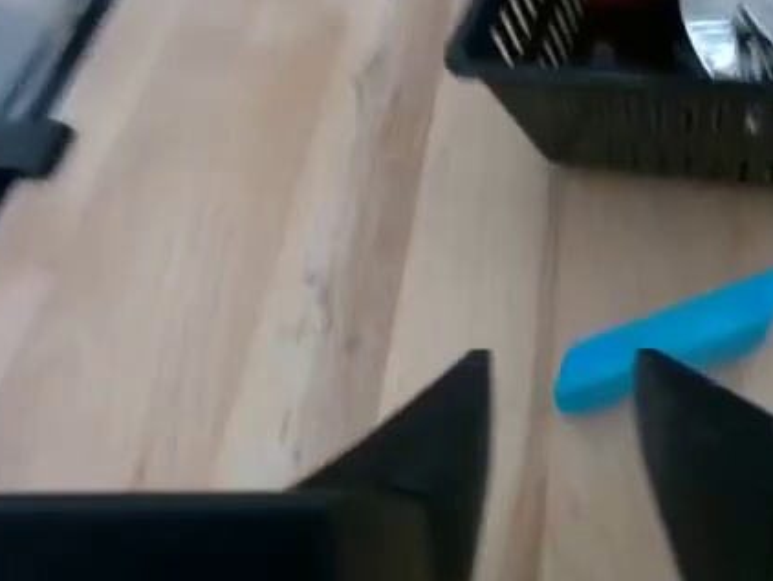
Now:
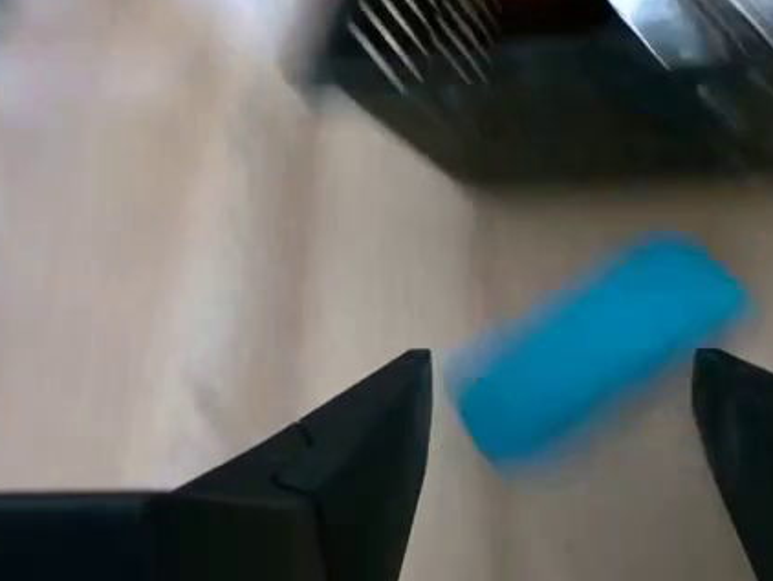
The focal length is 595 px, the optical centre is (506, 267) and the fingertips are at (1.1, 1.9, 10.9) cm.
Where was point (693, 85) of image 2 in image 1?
[744, 117]
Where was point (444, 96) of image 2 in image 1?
[556, 96]
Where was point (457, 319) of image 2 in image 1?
[531, 274]
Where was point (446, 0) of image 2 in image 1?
[555, 10]
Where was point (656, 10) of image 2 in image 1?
[717, 45]
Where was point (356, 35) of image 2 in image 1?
[493, 35]
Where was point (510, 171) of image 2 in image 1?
[590, 158]
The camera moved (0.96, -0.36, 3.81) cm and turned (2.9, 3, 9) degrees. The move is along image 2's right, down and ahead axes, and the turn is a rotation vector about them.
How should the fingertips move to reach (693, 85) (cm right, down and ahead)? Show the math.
In image 1: (744, 117)
Lens distortion: small
With the camera's turn undone = (744, 117) rotated by (-2.9, -3, -9) degrees = (683, 119)
Parallax in y = 119 − 85 = 34 px
Pixels from centre = 119 − 267 = -148 px
Depth = (focal length × move down − pixels from centre × move ahead) ÷ parallax = (595 × (-0.36) − (-148) × 3.81) ÷ 34 = (-214.2 − (-563.88)) ÷ 34 = 349.68 ÷ 34 = 10.3 cm
Right of the camera = (x − centre x) × depth ÷ focal length = (693 − 506) × 10.3 ÷ 595 = 3.2 cm
Down from the camera = (y − centre y) × depth ÷ focal length = (85 − 267) × 10.3 ÷ 595 = -3.2 cm
From the fingertips = (right, down, depth) − fingertips = (3.2, -3.2, 10.3) − (1.1, 1.9, 10.9) = (2.1, -5.1, -0.6) cm
Between the fingers? no
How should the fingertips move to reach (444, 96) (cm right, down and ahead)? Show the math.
In image 1: (556, 96)
Lens distortion: small
With the camera's turn undone = (556, 96) rotated by (-2.9, -3, -9) degrees = (500, 125)
Parallax in x = 500 − 444 = 56 px
Pixels from centre = 500 − 506 = -6 px
Depth = (focal length × move right − pixels from centre × move ahead) ÷ parallax = (595 × 0.96 − (-6) × 3.81) ÷ 56 = (571.2 − (-22.86)) ÷ 56 = 594.06 ÷ 56 = 10.6 cm
Right of the camera = (x − centre x) × depth ÷ focal length = (444 − 506) × 10.6 ÷ 595 = -1.1 cm
Down from the camera = (y − centre y) × depth ÷ focal length = (96 − 267) × 10.6 ÷ 595 = -3.0 cm
From the fingertips = (right, down, depth) − fingertips = (-1.1, -3.0, 10.6) − (1.1, 1.9, 10.9) = (-2.2, -4.9, -0.3) cm
Between the fingers? no
